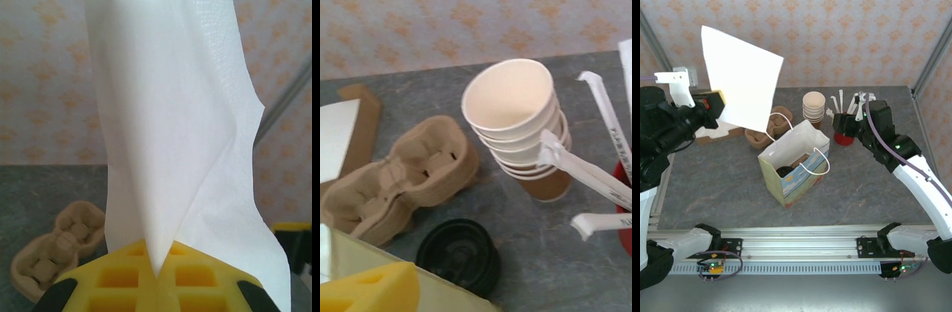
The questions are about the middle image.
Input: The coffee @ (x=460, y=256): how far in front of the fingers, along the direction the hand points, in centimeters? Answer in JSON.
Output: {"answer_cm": 22.4}
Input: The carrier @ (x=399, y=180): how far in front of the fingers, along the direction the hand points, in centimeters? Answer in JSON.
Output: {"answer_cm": 29.4}
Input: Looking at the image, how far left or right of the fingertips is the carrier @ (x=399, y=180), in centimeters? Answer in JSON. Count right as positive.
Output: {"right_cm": -16.0}
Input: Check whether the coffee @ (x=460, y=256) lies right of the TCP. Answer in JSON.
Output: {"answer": false}
